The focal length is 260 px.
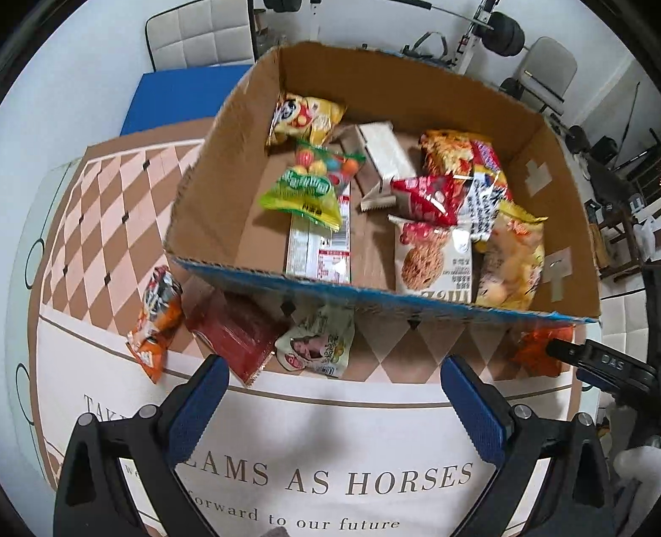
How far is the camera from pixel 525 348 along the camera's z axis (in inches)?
8.53

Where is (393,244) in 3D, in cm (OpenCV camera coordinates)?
(6.1, -2.4, 24.8)

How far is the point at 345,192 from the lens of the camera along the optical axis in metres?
0.248

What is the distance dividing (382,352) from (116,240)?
0.339 meters

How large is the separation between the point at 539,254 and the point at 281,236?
24.1 centimetres

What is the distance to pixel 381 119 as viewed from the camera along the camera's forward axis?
283 mm

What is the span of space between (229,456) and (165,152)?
38.2cm

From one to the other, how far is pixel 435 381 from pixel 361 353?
79mm

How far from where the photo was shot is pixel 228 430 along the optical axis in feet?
0.642

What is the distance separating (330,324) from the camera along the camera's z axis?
0.199 m

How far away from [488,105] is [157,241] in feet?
1.350

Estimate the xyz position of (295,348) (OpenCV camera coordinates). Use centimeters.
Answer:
(-2.8, 6.4, 20.1)

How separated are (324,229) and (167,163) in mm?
243

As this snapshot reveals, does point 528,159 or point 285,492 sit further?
point 528,159

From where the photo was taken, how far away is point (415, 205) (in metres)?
0.215

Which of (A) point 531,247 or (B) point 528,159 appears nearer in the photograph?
(A) point 531,247

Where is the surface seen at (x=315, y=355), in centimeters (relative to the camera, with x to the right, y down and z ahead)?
(-1.2, 6.9, 19.8)

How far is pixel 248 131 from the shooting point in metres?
0.208

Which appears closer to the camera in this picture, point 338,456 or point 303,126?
point 338,456

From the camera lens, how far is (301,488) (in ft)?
0.596

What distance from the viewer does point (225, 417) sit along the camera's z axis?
7.87 inches
